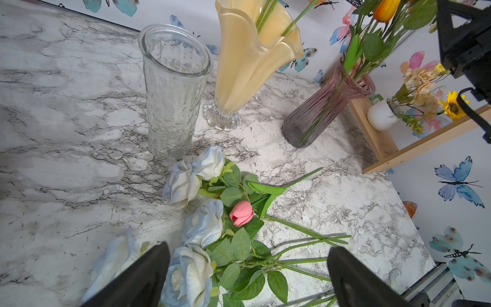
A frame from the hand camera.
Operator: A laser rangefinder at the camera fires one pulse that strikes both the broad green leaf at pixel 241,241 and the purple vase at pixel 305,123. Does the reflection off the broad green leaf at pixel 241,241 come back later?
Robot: No.
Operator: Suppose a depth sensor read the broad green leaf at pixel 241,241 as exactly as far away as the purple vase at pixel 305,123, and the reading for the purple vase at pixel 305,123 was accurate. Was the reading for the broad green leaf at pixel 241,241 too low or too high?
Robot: Too high.
